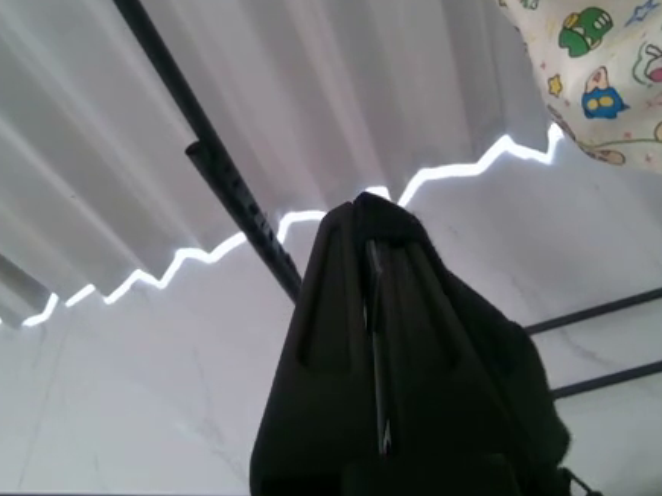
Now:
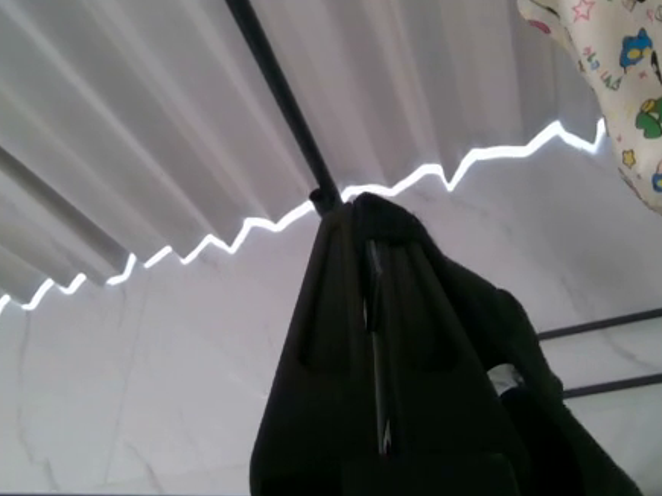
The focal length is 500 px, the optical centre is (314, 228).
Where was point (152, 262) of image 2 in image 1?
[74, 301]
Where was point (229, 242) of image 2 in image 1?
[158, 277]
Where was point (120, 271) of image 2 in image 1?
[39, 311]
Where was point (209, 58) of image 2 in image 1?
[118, 57]
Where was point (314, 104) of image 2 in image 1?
[238, 108]
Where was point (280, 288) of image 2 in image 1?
[214, 315]
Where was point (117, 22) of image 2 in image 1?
[12, 14]
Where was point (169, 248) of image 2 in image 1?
[92, 286]
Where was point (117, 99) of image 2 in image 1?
[20, 105]
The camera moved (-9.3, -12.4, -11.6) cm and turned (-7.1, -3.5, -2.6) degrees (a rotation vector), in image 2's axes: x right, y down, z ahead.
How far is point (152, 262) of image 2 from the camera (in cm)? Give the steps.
Match in image 1: (74, 301)
Lens distortion: small
Without the rotation = (74, 301) rotated by (7.1, 3.5, 2.6) degrees = (111, 228)
Parallax in x = 111 - 152 = -41 px
Pixels from centre = 111 - 314 = -203 px
Depth = (focal length * move right - pixels from centre * move ahead) / parallax = (500 * (-9.3) - (-203) * (-11.6)) / (-41) = (-4650 - 2354.8) / (-41) = -7004.8 / (-41) = 170.8 cm
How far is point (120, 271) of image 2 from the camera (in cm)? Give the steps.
Match in image 1: (39, 311)
Lens distortion: small
Without the rotation = (39, 311) rotated by (7.1, 3.5, 2.6) degrees = (78, 235)
Parallax in x = 78 - 120 = -42 px
Pixels from centre = 78 - 314 = -236 px
Depth = (focal length * move right - pixels from centre * move ahead) / parallax = (500 * (-9.3) - (-236) * (-11.6)) / (-42) = (-4650 - 2737.6) / (-42) = -7387.6 / (-42) = 175.9 cm
